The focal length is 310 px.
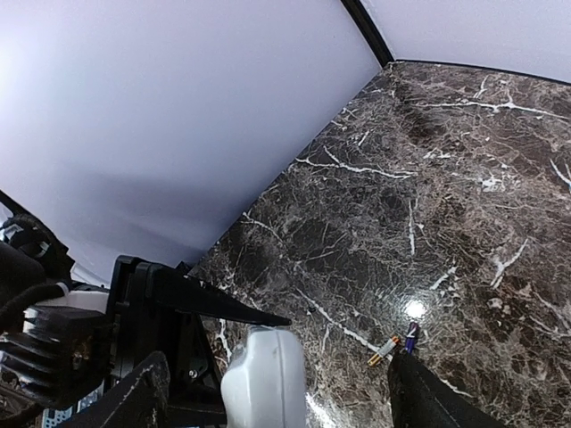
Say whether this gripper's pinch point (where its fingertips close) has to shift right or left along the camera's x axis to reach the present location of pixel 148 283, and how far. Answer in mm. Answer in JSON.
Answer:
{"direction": "left", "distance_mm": 69}

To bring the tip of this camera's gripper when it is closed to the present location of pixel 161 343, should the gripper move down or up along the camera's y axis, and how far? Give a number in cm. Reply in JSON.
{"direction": "down", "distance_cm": 2.3}

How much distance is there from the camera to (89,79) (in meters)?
0.460

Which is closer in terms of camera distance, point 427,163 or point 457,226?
point 457,226

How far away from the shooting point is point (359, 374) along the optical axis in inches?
11.96

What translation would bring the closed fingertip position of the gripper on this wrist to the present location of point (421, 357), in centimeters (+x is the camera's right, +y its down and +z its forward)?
(15.1, 9.8, 18.0)

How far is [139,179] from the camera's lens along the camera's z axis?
22.79 inches

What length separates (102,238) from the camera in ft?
1.930

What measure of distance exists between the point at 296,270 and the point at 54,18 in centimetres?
63.4

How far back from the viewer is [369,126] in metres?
0.556

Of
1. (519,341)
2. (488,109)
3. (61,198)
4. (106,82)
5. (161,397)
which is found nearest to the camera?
(161,397)

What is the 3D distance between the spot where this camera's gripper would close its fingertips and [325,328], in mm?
299

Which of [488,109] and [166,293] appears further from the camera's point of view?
[488,109]

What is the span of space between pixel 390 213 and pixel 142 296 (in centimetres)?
35.5

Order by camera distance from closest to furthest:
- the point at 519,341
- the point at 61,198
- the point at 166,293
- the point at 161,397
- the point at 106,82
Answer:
the point at 161,397, the point at 166,293, the point at 519,341, the point at 106,82, the point at 61,198

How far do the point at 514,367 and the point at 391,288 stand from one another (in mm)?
176

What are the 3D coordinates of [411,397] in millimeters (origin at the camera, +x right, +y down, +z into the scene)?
(41, 56, 76)

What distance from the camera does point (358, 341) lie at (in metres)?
0.332

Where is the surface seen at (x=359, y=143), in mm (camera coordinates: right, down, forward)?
(154, -133, 544)

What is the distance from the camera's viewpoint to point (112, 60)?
466mm

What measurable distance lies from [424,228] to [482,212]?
0.261ft

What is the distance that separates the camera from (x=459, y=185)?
36.0 cm

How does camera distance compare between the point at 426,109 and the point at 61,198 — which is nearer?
the point at 426,109

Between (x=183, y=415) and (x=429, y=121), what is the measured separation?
1.709 feet

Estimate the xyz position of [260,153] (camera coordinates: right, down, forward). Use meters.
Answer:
(-0.038, -0.136, 0.671)

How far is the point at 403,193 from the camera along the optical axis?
415mm

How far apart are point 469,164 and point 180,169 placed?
0.530 m
